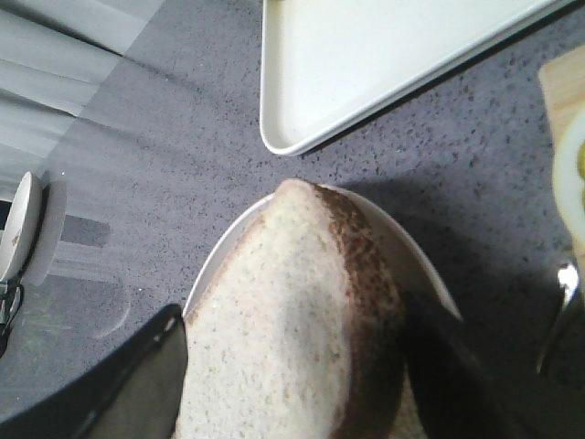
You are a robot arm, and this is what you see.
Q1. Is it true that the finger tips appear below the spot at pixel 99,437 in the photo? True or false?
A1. False

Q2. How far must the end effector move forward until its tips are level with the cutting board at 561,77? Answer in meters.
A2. 0.049 meters

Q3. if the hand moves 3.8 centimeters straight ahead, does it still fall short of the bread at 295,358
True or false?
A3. False

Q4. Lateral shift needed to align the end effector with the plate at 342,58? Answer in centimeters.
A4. Right 2.5 centimeters

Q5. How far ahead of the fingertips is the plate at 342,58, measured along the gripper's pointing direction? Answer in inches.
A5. 6.5 inches

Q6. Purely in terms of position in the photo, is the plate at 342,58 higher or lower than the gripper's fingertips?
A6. Higher

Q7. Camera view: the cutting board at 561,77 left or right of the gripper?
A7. Right

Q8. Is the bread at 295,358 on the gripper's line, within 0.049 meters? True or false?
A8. True

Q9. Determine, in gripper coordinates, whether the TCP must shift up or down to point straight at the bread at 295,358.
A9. Down

